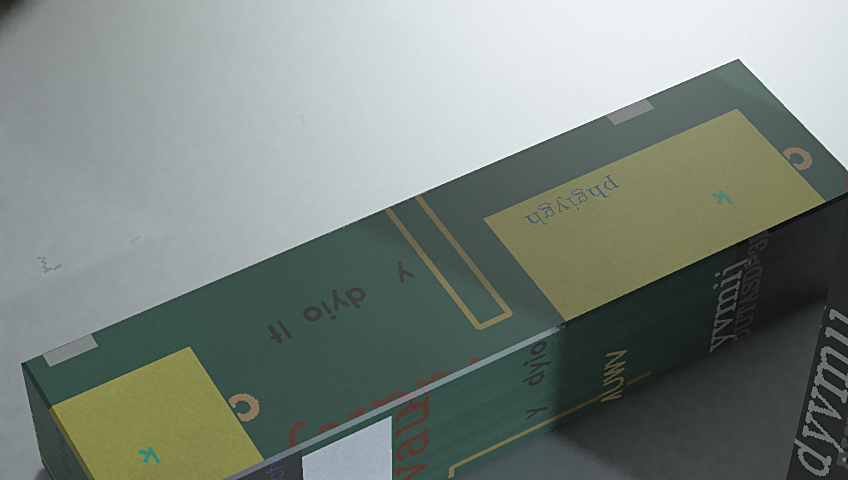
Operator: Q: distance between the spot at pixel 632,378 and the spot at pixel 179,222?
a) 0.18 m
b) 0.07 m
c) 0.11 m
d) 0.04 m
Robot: c)
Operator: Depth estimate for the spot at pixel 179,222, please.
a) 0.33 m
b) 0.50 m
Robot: b)
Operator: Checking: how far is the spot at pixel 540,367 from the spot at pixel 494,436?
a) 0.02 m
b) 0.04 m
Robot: a)
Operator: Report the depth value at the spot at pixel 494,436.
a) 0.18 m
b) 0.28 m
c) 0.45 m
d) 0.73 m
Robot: c)
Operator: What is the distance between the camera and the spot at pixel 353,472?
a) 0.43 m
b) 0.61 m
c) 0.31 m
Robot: a)
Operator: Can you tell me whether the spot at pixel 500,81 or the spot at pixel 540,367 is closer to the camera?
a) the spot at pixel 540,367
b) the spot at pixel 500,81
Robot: a)
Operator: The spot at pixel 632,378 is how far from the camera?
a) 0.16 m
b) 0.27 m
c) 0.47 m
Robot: c)
